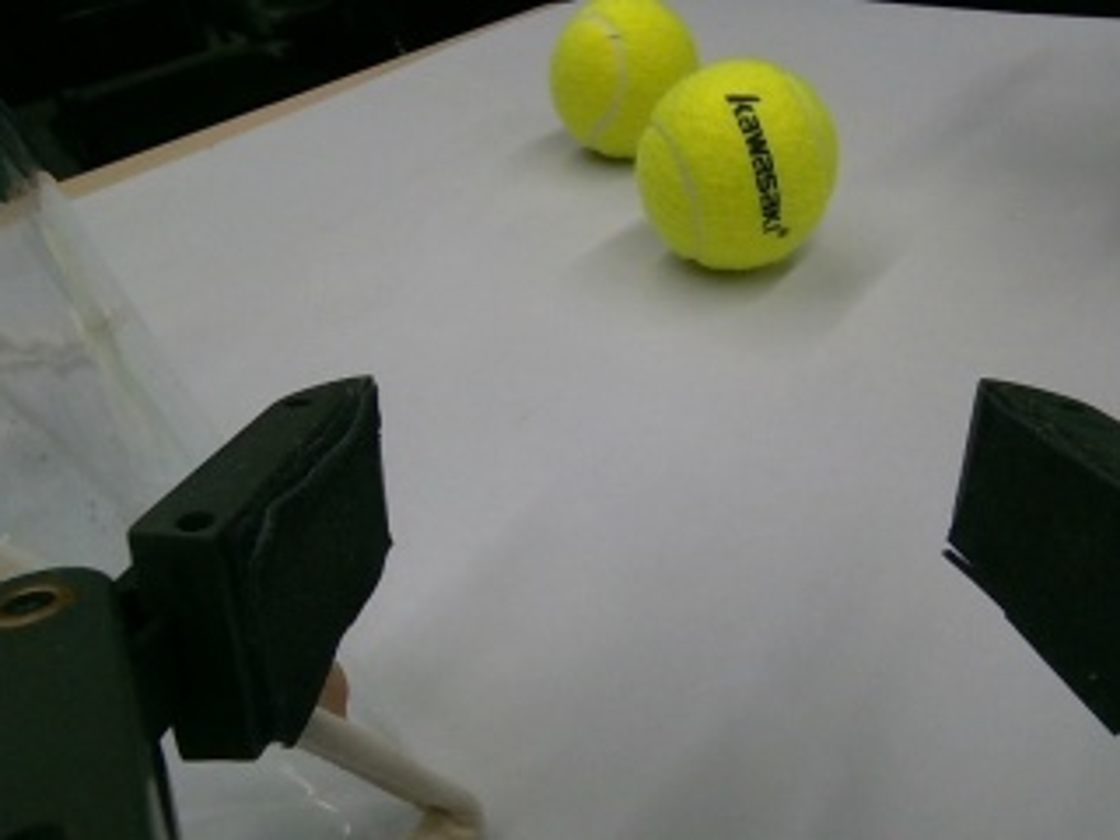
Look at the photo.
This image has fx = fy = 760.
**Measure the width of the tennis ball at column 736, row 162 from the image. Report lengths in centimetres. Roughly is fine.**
around 6 cm

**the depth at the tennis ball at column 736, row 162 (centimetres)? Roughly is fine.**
around 23 cm

